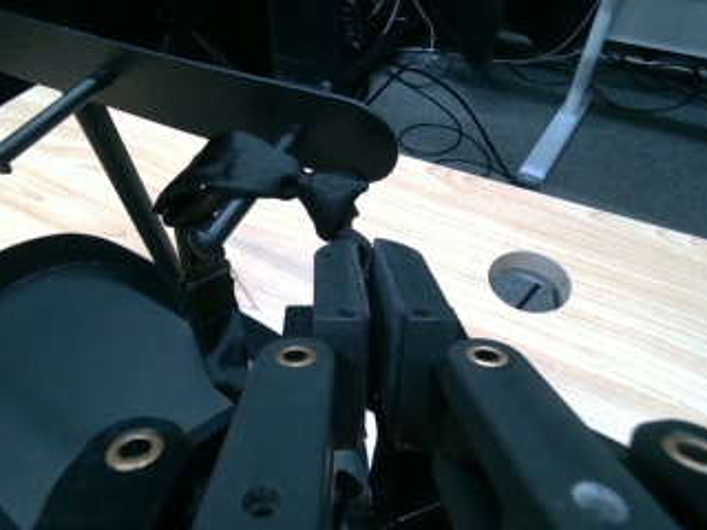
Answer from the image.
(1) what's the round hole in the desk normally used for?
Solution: passing cables through
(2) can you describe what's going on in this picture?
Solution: a black gripper is reaching over a light wooden desk, with its jaws close together by some dark, shiny fabric hanging on a black stand. the stand has pegs and a shallow round-edged base. behind the desk there's grey carpet with loose cables and a pale metal leg.
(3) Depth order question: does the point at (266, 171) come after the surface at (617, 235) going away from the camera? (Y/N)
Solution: N
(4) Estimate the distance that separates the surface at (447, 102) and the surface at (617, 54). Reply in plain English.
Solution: About 61.8 cm, straight-line.
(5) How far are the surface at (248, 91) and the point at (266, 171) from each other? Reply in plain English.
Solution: The distance is about 2.8 cm.
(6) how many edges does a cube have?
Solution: a cube has twelve edges.
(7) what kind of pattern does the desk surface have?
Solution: light wood grain
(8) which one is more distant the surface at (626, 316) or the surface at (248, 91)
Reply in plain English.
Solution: The surface at (626, 316), it's more distant.
